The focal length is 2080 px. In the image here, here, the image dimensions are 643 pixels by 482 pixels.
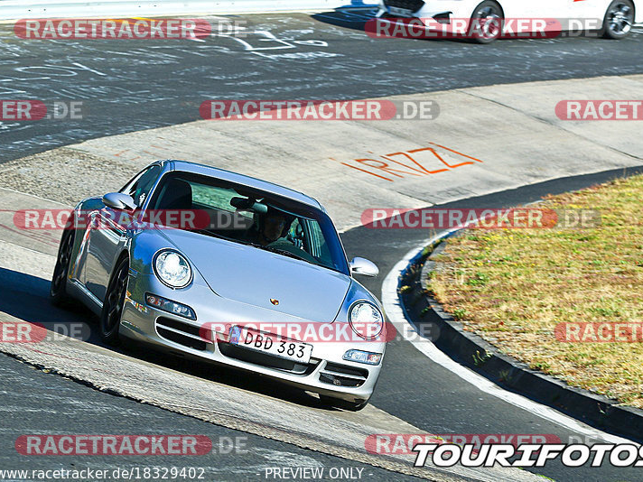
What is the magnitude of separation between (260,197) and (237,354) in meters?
3.13

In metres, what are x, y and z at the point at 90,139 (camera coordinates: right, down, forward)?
(-3.38, -1.49, 30.44)

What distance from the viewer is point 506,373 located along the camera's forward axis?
17005 mm

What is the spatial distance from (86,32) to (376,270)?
2734 centimetres

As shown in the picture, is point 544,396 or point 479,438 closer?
point 479,438

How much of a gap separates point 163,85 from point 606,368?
20771 mm

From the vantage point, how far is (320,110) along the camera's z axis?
1421 inches

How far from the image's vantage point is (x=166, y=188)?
1571 cm

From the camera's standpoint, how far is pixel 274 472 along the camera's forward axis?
10.1 m

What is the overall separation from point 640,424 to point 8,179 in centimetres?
1339

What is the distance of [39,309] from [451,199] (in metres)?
14.7

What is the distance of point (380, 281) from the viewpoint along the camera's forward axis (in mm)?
23346

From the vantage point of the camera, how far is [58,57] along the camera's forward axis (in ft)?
125

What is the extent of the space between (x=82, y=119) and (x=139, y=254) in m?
18.6

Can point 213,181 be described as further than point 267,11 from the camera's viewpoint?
No

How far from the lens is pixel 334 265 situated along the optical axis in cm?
1547

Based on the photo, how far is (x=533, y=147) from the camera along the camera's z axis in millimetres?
36607

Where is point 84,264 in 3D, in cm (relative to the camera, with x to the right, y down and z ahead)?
(-184, 18, 1618)

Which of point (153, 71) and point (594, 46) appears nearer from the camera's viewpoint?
point (153, 71)

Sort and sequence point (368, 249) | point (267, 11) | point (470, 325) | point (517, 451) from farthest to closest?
point (267, 11) → point (368, 249) → point (470, 325) → point (517, 451)

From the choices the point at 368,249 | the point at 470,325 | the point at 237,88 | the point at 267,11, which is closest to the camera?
the point at 470,325

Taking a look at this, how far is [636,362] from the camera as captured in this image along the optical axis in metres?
16.9

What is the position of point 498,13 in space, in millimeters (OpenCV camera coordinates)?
(3994, -5159, 47077)
